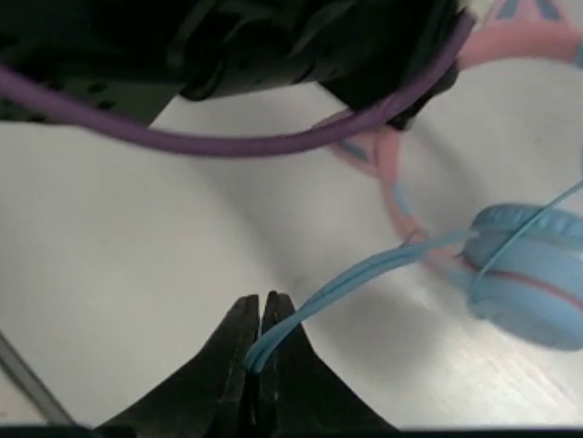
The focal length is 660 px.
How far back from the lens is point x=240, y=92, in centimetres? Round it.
Roughly 27 cm.

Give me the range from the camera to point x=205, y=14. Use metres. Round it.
Roughly 0.21 m.

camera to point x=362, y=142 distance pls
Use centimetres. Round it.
Roughly 41 cm.

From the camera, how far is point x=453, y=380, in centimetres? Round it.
Roughly 49 cm.

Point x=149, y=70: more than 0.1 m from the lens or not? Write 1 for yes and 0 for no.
1

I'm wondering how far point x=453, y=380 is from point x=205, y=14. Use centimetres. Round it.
Roughly 36 cm.

